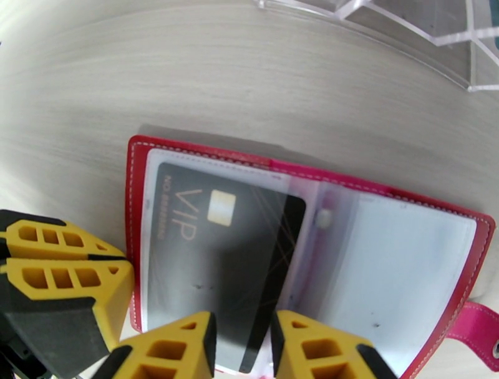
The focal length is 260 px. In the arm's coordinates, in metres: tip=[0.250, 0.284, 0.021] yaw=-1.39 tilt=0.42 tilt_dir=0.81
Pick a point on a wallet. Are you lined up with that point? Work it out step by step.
Wallet: at (239, 235)
Where the gripper would land: (256, 316)
Error right in the image ≈ -0.005 m
Error up in the image ≈ 0.033 m
Image right, in the arm's axes = (cos(yaw), sin(yaw)) = (cos(-1.39), sin(-1.39)) = (0.180, -0.984)
Image up, in the arm's axes = (-sin(yaw), cos(yaw)) = (0.984, 0.180)
Move = error right × image right + error up × image up = -0.005 × (0.180, -0.984) + 0.033 × (0.984, 0.180) = (0.032, 0.011) m
Goal = tip + move = (0.250, 0.284) + (0.032, 0.011) = (0.282, 0.295) m
Length of the move = √(0.032² + 0.011²) = 0.034 m
Lined up (within 0.02 m)? 0.034 ≥ 0.02, so no
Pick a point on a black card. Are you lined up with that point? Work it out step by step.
Black card: at (224, 234)
Where the gripper would land: (256, 316)
Error right in the image ≈ -0.011 m
Error up in the image ≈ 0.034 m
Image right, in the arm's axes = (cos(yaw), sin(yaw)) = (cos(-1.39), sin(-1.39)) = (0.180, -0.984)
Image up, in the arm's axes = (-sin(yaw), cos(yaw)) = (0.984, 0.180)
Move = error right × image right + error up × image up = -0.011 × (0.180, -0.984) + 0.034 × (0.984, 0.180) = (0.031, 0.017) m
Goal = tip + move = (0.250, 0.284) + (0.031, 0.017) = (0.281, 0.301) m
Length of the move = √(0.031² + 0.017²) = 0.035 m
Lined up (within 0.02 m)? 0.035 ≥ 0.02, so no
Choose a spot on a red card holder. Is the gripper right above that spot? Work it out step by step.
Red card holder: at (141, 145)
Where the gripper would land: (256, 316)
Error right in the image ≈ -0.048 m
Error up in the image ≈ 0.067 m
Image right, in the arm's axes = (cos(yaw), sin(yaw)) = (cos(-1.39), sin(-1.39)) = (0.180, -0.984)
Image up, in the arm's axes = (-sin(yaw), cos(yaw)) = (0.984, 0.180)
Move = error right × image right + error up × image up = -0.048 × (0.180, -0.984) + 0.067 × (0.984, 0.180) = (0.057, 0.059) m
Goal = tip + move = (0.250, 0.284) + (0.057, 0.059) = (0.307, 0.343) m
Length of the move = √(0.057² + 0.059²) = 0.082 m
Lined up (within 0.02 m)? 0.082 ≥ 0.02, so no
